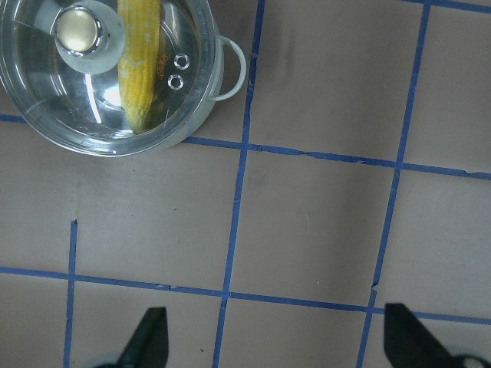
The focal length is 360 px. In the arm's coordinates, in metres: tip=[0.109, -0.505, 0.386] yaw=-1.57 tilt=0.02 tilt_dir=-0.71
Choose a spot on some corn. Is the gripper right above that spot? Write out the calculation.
Corn: at (140, 14)
Going straight down, the gripper lands at: (251, 198)
Offset right in the image: about -0.128 m
Offset up in the image: about 0.232 m
Image right, in the arm's axes = (cos(yaw), sin(yaw)) = (cos(-1.57), sin(-1.57)) = (0.001, -1.000)
Image up, in the arm's axes = (-sin(yaw), cos(yaw)) = (1.000, 0.001)
Move = offset right * image right + offset up * image up = -0.128 * (0.001, -1.000) + 0.232 * (1.000, 0.001) = (0.232, 0.128) m
Goal = tip + move = (0.109, -0.505) + (0.232, 0.128) = (0.341, -0.377) m
Length of the move = sqrt(0.232^2 + 0.128^2) = 0.265 m
Lined up (within 0.02 m)? 0.265 >= 0.02, so no
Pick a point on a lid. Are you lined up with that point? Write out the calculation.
Lid: at (62, 47)
Going straight down, the gripper lands at: (251, 198)
Offset right in the image: about -0.177 m
Offset up in the image: about 0.170 m
Image right, in the arm's axes = (cos(yaw), sin(yaw)) = (cos(-1.57), sin(-1.57)) = (0.001, -1.000)
Image up, in the arm's axes = (-sin(yaw), cos(yaw)) = (1.000, 0.001)
Move = offset right * image right + offset up * image up = -0.177 * (0.001, -1.000) + 0.170 * (1.000, 0.001) = (0.170, 0.177) m
Goal = tip + move = (0.109, -0.505) + (0.170, 0.177) = (0.279, -0.328) m
Length of the move = sqrt(0.170^2 + 0.177^2) = 0.245 m
Lined up (within 0.02 m)? 0.245 >= 0.02, so no
